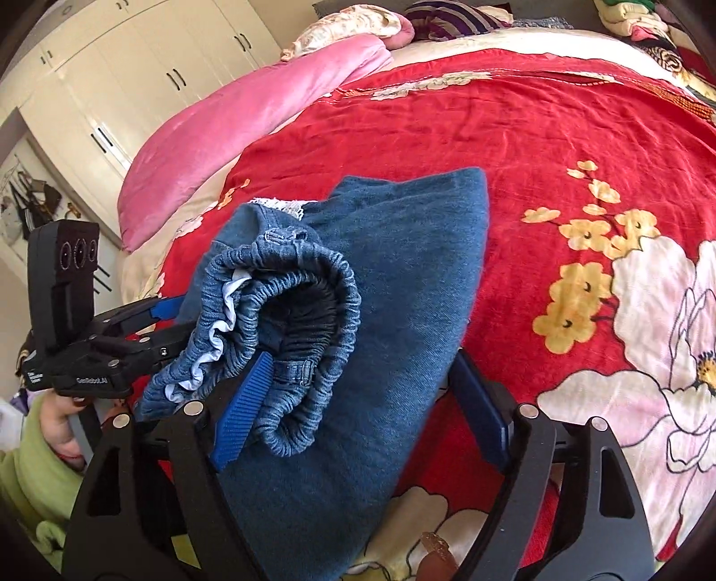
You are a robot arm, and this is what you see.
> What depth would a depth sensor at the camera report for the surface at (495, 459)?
about 2.4 inches
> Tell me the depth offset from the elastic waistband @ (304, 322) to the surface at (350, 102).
about 11.6 inches
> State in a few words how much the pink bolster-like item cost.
Can't tell from the photo.
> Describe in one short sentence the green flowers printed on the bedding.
The flowers on the bedding are not green; they are yellow and pale pinkish-white.
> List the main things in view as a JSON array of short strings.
["denim garment", "red floral bedding", "pink bolster-like item", "white cabinets", "black grippers with blue tips", "striped pillow", "stack of folded fabrics", "hand with green sleeve", "hanging bags"]
